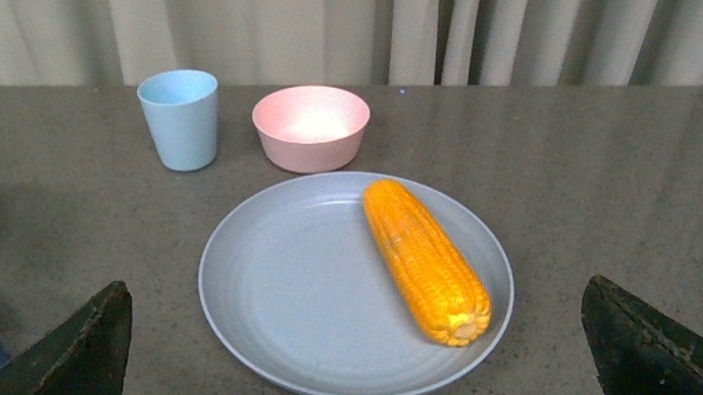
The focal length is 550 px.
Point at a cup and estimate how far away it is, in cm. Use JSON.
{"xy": [192, 117], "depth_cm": 50.9}
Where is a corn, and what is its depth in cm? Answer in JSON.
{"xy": [448, 301], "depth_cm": 34.3}
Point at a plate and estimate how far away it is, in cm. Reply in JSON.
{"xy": [302, 301], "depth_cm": 39.8}
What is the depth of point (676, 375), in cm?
7.7
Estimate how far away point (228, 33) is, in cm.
71.5
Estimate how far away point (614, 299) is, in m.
0.09
